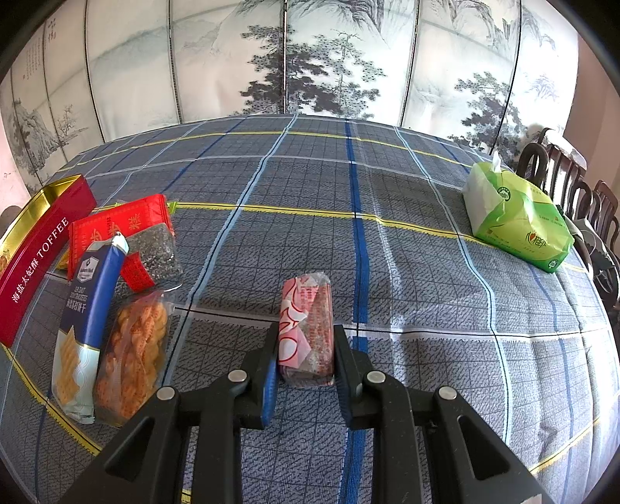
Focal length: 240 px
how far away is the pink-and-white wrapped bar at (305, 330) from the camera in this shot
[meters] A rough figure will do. 0.10 meters
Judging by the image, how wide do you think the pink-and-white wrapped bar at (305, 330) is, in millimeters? 23 millimeters
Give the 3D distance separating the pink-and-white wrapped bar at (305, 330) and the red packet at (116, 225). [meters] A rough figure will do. 0.18 meters
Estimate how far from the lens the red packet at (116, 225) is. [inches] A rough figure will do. 6 inches
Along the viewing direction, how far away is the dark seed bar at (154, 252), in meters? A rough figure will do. 0.13 meters
